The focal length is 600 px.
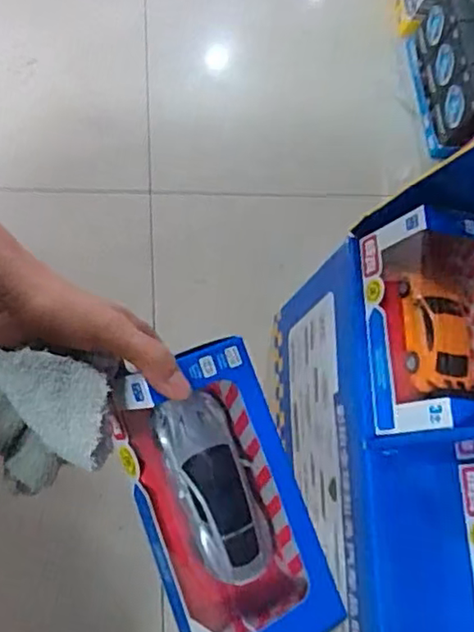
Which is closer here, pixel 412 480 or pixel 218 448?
pixel 218 448

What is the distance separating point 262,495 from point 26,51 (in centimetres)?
77.5

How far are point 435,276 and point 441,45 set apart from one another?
515 mm

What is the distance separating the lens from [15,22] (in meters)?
0.875

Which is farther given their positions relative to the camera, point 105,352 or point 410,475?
point 410,475

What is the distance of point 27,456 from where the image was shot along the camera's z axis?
13.77 inches

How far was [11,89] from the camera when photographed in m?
0.839

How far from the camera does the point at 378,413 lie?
508 mm

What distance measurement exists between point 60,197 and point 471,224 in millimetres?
517

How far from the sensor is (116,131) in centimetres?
85.3

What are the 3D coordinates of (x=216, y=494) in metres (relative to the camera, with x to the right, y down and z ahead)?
(-0.017, 0.103, 0.380)

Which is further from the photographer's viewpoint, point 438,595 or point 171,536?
point 438,595

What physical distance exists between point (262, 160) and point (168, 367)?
73.3cm

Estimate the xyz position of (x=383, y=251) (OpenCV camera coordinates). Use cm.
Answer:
(11.4, -5.9, 53.5)

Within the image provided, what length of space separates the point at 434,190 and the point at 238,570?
12.12 inches

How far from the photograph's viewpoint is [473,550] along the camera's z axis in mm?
514

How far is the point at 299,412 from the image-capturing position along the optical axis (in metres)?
0.668

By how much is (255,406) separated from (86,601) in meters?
0.442

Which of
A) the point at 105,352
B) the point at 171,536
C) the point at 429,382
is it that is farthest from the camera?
the point at 429,382

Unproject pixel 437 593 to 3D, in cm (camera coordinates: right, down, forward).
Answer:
(13.7, 19.9, 51.9)

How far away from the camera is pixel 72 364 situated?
0.330 m

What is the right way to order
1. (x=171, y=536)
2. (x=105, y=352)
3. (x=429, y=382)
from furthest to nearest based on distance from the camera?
(x=429, y=382) > (x=171, y=536) > (x=105, y=352)

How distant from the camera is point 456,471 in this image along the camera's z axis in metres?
0.536
